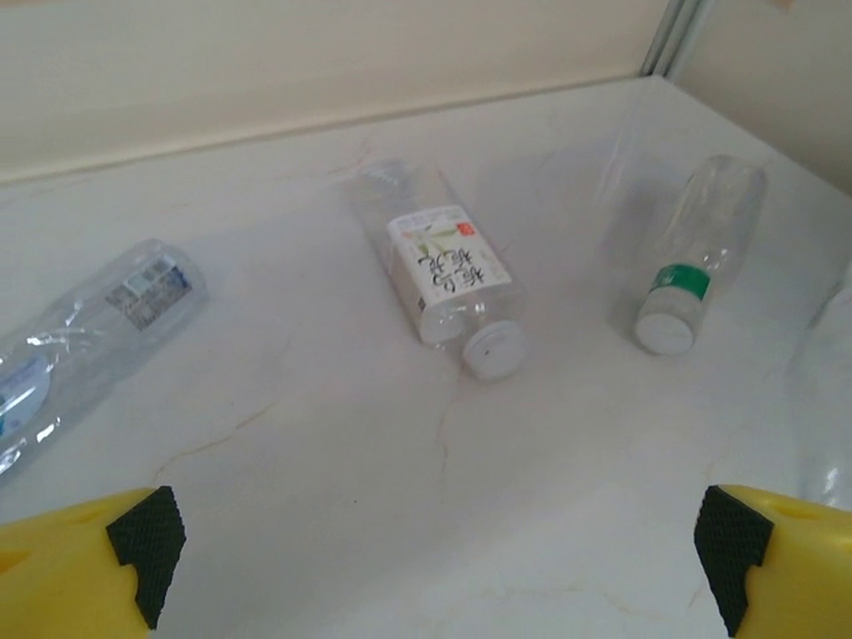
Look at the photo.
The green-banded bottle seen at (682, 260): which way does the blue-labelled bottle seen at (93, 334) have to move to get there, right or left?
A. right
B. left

A

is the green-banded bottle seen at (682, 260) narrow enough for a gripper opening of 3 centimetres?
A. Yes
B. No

B

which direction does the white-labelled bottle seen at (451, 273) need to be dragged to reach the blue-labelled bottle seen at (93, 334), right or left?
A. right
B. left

B

